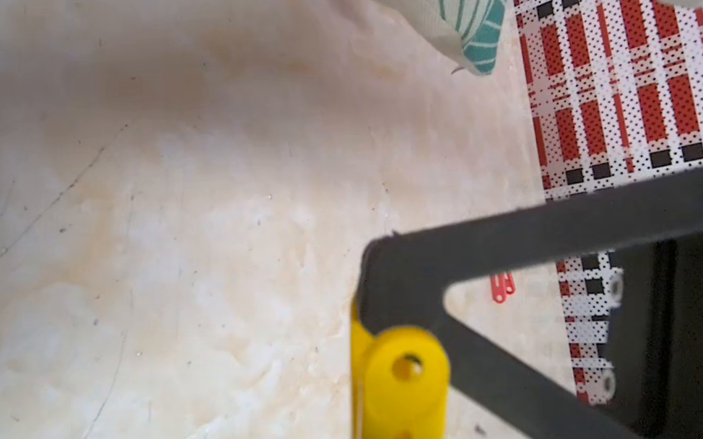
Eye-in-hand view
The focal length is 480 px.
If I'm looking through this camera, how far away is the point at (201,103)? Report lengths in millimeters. 228
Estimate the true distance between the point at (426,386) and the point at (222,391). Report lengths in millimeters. 164
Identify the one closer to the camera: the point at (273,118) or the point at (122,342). point at (122,342)
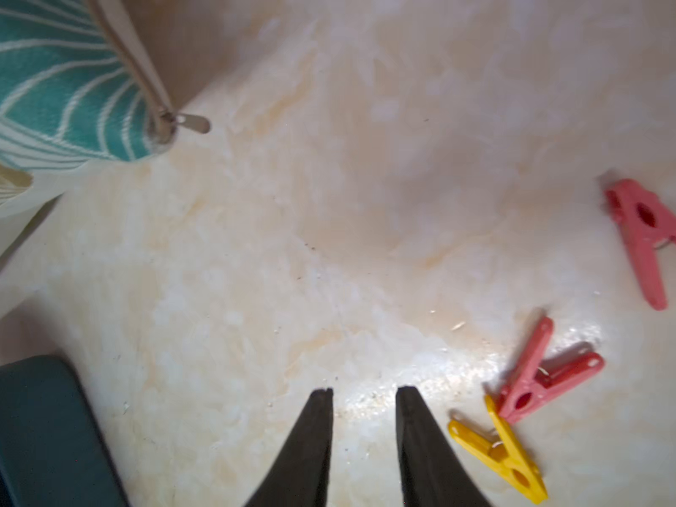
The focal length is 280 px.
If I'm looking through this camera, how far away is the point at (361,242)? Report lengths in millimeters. 179
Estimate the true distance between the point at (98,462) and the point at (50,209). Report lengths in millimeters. 238
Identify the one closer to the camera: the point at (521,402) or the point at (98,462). point at (521,402)
